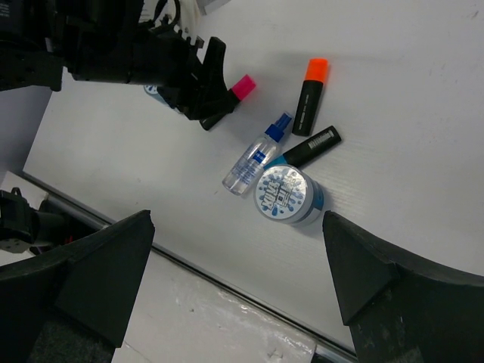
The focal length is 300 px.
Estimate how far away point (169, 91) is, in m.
0.356
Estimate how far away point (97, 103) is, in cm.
62.4
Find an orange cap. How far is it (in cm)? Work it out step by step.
Pixel: (318, 66)
Edge pixels: (315, 80), (319, 58)
Apparent span = sqrt((319 - 315)**2 + (80 - 58)**2) = 22 px
Actual span ~ 3.0 cm
Depth = focal length * actual span / apparent span = 300 * 3.0 / 22 = 40.9 cm
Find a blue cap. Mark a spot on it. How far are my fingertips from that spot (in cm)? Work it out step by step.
Where the fingertips would meet: at (236, 217), depth ~ 14.9 cm
Blue cap: at (276, 128), depth ~ 39.0 cm
Ahead = object depth - fingertip depth = 39.0 - 14.9 = 24.1 cm
Right of the fingertips ~ 4.2 cm
Down from the fingertips ~ -8.5 cm
Distance = sqrt(ahead**2 + right**2 + down**2) = sqrt(24.1**2 + 4.2**2 + (-8.5)**2) = 25.9 cm
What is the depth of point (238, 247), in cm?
40.8
